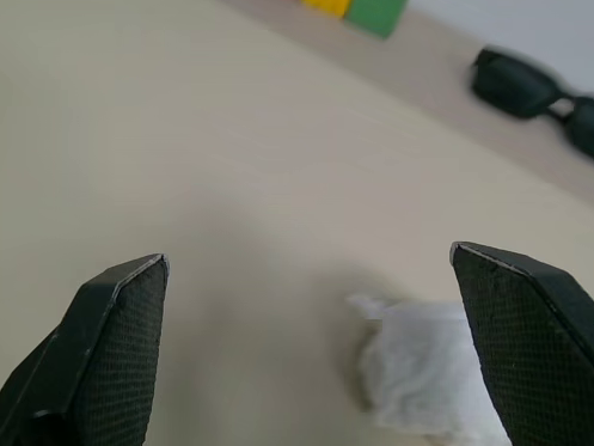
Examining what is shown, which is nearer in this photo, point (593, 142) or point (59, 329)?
point (59, 329)

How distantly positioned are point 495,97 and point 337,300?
25.3 centimetres

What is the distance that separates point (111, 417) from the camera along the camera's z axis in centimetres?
6.5

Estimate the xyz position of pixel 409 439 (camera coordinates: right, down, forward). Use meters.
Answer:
(0.033, 0.064, 0.138)

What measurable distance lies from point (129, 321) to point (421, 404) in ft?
0.296

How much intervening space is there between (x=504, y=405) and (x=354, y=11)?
0.355 meters

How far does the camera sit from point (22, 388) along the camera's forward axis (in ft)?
0.188

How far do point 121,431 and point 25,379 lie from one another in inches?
0.67

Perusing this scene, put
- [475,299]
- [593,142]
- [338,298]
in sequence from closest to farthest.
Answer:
[475,299] < [338,298] < [593,142]

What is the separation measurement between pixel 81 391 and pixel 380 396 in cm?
10.5

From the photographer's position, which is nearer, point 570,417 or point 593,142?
point 570,417

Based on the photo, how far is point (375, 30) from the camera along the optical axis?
1.241 feet

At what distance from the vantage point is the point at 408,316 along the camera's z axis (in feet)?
0.511

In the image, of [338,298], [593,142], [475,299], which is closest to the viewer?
[475,299]

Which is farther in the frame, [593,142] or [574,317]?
[593,142]

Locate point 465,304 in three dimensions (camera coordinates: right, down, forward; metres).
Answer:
(0.035, 0.017, 0.100)

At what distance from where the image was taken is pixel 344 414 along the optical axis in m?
0.137

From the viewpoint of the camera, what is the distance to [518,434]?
7.8 centimetres

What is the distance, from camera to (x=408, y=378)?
137 millimetres

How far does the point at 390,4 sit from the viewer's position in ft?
1.214

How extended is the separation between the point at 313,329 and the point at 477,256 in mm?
72

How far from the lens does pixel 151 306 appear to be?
3.45 inches

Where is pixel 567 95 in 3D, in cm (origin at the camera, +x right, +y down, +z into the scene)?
(19.5, -9.2, 35.5)
